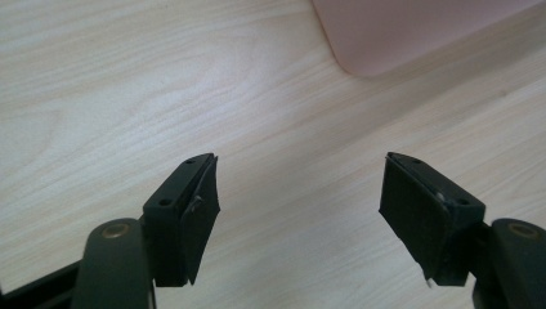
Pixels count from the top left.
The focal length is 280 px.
How far is the box at (x=412, y=32) from me, looking through this camera? I need it in centimeters. Roughly is fine. Number only. 20
Say the depth of the spot at pixel (x=265, y=251). I need it in centimeters. Roughly is fine. Number only. 19
How far into the scene is the spot at pixel (x=268, y=274), counting from the camera? I need it in centimeters. Roughly is fine. Number only. 19
What distance separates the spot at pixel (x=287, y=131) from the spot at pixel (x=223, y=26)? I need it in centimeters. Roughly is fine. Number only. 8
I'd like the distance from the camera to the spot at pixel (x=352, y=179). I need it in centimeters. Roughly is fine. Number only. 20
Where along the depth axis is the spot at pixel (x=223, y=26), counting from the camera? I need it in centimeters. Roughly is fine. Number only. 18
How much distance separates the camera from the spot at pixel (x=286, y=104)? I need it in centimeters. Roughly is fine. Number only. 19
